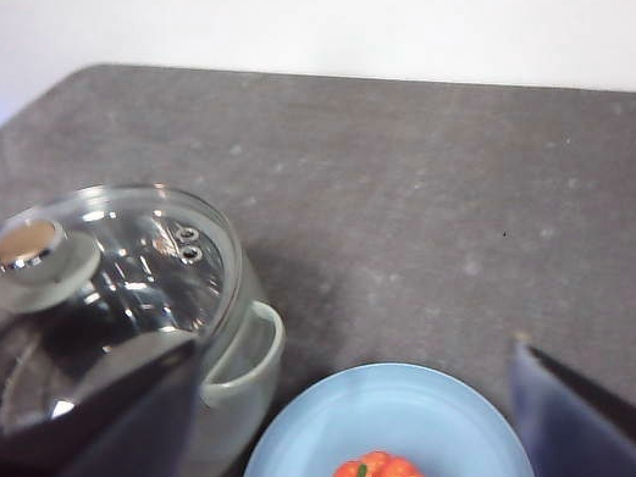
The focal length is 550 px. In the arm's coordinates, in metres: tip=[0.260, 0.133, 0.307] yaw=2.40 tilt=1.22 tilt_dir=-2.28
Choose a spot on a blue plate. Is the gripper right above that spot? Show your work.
Blue plate: at (413, 412)
Spot straight below the gripper: below the picture
Gap right in the picture ≈ 0.023 m
Gap up in the picture ≈ 0.154 m
Picture right, in the arm's axes = (cos(yaw), sin(yaw)) = (cos(2.40), sin(2.40)) = (-0.737, 0.675)
Picture up, in the arm's axes = (-sin(yaw), cos(yaw)) = (-0.675, -0.737)
Move = gap right × picture right + gap up × picture up = 0.023 × (-0.737, 0.675) + 0.154 × (-0.675, -0.737) = (-0.121, -0.098) m
Goal = tip + move = (0.260, 0.133) + (-0.121, -0.098) = (0.139, 0.035) m
Length of the move = √((-0.121)² + (-0.098)²) = 0.156 m
Lined up (within 0.02 m)? 0.156 ≥ 0.02, so no
